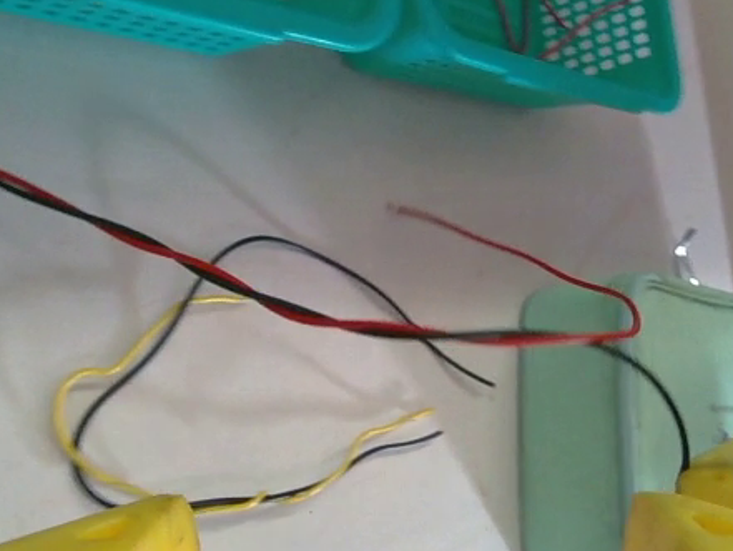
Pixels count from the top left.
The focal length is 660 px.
> Give me the depth of point x=720, y=10. Tell me briefly.
Roughly 31.0 in.
> Estimate how far from the lens point x=526, y=195 is. Tell me briefly.
Approximately 19.7 in.
> Depth estimate for point x=373, y=252, please. Answer in a sentence.
That's 15.8 in.
> Find the distance between point x=677, y=165 and the camera. Tell me briefly.
Close to 26.0 in.
> How far would I have to move to get from point x=326, y=395 to point x=526, y=195 in a straight line? Answer in a sentence.
The distance is about 9.3 in.
